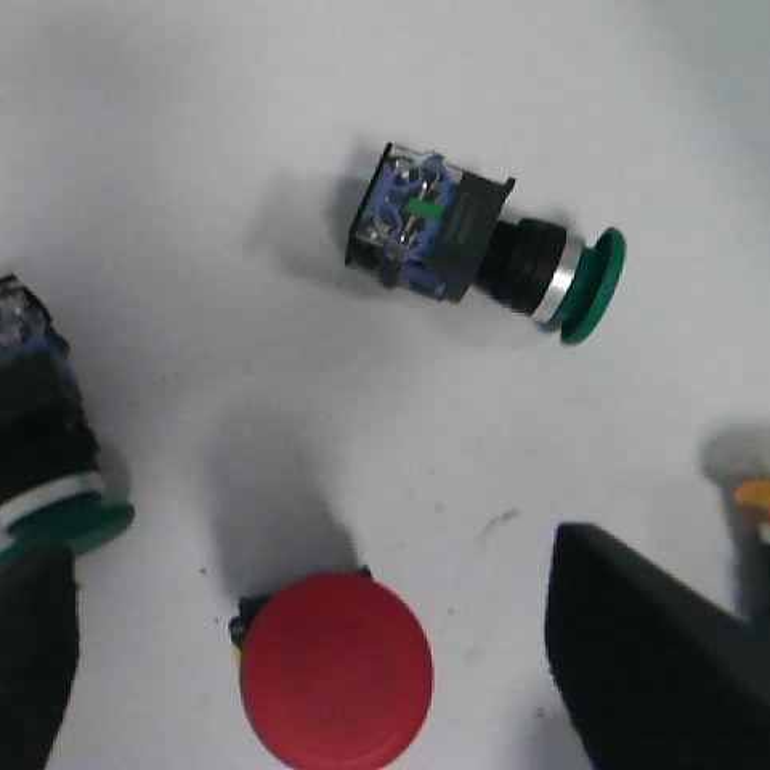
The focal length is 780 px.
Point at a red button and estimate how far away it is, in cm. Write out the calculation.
Position in the image: (337, 656)
Endpoints: (241, 671), (432, 671)
Span in pixels = 432 - 241 = 191 px
Real span ~ 3.5 cm
Depth = focal length * real span / span in pixels = 780 * 3.5 / 191 = 14.3 cm
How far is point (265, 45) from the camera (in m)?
0.275
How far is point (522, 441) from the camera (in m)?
0.249
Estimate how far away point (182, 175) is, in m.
0.261
